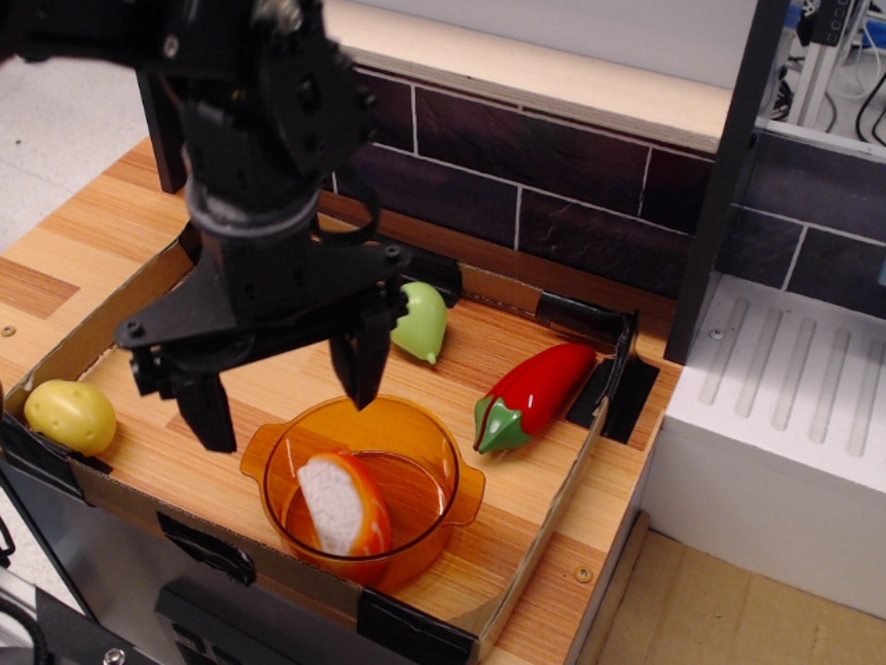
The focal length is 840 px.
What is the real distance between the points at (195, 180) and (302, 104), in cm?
4.8
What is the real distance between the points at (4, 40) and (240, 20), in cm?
6.2
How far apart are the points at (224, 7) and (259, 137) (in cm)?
4.0
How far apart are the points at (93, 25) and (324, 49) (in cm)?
6.4
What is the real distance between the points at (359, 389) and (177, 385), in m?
0.072
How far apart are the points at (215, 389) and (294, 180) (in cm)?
8.4
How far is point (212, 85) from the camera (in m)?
0.227
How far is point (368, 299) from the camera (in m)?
0.302
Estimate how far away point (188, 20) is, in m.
0.179
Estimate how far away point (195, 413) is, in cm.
29.1
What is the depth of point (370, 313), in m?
0.301
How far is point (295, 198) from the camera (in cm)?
24.8
